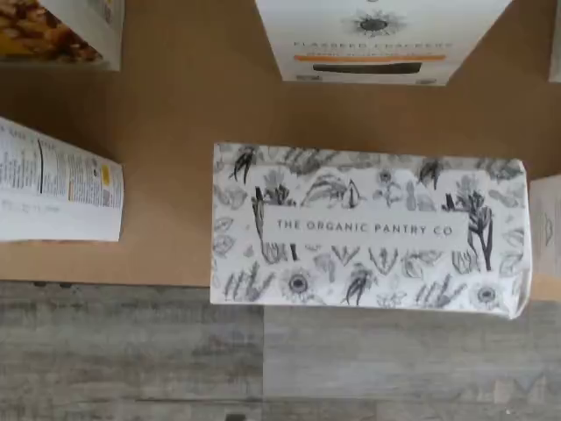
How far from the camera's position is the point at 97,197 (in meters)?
0.35

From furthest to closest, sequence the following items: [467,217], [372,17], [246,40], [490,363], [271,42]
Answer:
[490,363]
[246,40]
[271,42]
[372,17]
[467,217]

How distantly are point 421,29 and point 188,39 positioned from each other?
189 mm

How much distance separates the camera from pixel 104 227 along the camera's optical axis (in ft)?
1.19

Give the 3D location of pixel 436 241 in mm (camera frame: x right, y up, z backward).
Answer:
(55, -8, -196)

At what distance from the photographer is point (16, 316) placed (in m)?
0.47

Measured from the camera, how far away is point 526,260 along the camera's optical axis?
197mm

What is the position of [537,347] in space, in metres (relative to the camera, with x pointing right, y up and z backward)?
(0.209, -0.106, -0.445)

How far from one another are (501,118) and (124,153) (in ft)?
0.91

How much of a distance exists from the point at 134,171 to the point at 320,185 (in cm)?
23.3

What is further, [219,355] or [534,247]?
[219,355]

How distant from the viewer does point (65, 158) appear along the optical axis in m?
0.30

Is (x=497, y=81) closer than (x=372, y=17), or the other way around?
(x=372, y=17)

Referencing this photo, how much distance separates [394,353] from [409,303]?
0.27 meters

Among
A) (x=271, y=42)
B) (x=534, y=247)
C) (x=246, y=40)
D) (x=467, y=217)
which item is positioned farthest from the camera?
(x=246, y=40)

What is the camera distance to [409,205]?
197mm

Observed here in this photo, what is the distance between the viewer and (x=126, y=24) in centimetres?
40.0

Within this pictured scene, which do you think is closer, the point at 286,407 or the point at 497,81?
the point at 497,81

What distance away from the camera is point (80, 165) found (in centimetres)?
32.1

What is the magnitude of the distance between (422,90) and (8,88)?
0.31m

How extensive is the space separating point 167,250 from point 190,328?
0.335 feet

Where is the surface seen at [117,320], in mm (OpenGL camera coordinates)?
(-151, -88, -468)

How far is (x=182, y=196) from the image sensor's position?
0.39 meters
